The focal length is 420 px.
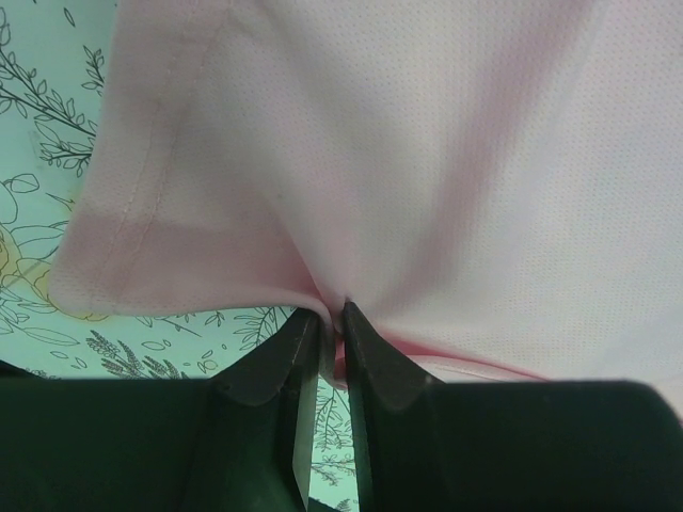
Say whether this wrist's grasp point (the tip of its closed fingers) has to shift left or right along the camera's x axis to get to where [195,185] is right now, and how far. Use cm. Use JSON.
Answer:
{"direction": "left", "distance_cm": 3.9}

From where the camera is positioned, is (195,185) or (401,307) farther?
(401,307)

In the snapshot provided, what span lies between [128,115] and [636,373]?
0.680 feet

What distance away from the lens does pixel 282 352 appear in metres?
0.094

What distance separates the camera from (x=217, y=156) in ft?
0.384

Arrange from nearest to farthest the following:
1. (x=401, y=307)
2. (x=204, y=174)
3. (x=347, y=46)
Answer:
(x=347, y=46), (x=204, y=174), (x=401, y=307)

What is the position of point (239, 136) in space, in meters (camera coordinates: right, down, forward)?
(-0.025, -0.033, 0.112)

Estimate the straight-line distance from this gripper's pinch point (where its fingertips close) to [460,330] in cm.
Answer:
4.9

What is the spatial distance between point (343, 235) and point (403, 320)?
0.140 ft

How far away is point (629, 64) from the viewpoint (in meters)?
0.099

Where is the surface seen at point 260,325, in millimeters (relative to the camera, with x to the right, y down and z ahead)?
(-27, 25, 158)

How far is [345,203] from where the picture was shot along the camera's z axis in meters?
0.124

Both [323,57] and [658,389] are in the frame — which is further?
[658,389]

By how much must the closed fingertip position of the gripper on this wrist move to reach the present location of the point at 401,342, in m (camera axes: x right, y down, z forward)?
(0.027, 0.013, 0.010)

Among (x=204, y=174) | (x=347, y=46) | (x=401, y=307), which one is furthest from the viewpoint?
(x=401, y=307)

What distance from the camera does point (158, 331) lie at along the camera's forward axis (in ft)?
0.532

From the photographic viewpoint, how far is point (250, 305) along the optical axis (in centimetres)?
14.8

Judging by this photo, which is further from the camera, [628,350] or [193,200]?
[628,350]

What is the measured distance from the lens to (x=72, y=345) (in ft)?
0.552

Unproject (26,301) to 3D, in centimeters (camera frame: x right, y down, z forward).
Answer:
(-11.5, 1.5, 15.4)

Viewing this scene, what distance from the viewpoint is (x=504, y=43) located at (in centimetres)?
9.7

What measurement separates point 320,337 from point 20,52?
11.3cm

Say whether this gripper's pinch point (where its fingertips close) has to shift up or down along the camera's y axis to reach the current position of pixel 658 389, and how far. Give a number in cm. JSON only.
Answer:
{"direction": "down", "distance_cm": 3.7}

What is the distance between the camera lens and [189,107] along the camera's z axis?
10.9 cm

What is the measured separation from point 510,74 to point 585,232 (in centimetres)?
5.8

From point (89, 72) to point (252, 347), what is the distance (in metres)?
0.107

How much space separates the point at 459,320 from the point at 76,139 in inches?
5.28
